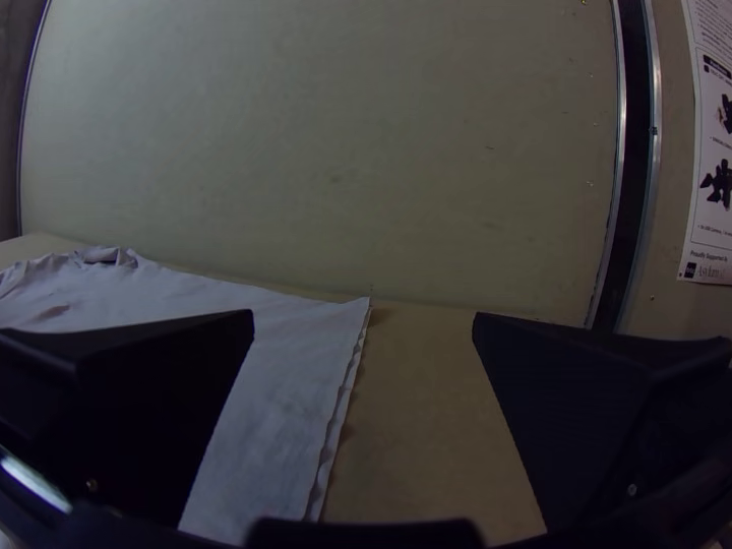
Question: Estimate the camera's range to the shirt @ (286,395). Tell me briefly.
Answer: Measured from the camera, the shirt @ (286,395) is 30.4 cm away.

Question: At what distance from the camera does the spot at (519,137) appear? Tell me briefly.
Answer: The scene depth at the spot at (519,137) is 49.5 cm.

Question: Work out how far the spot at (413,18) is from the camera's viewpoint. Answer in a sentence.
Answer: In camera coordinates, the spot at (413,18) has a depth of 45.8 cm.

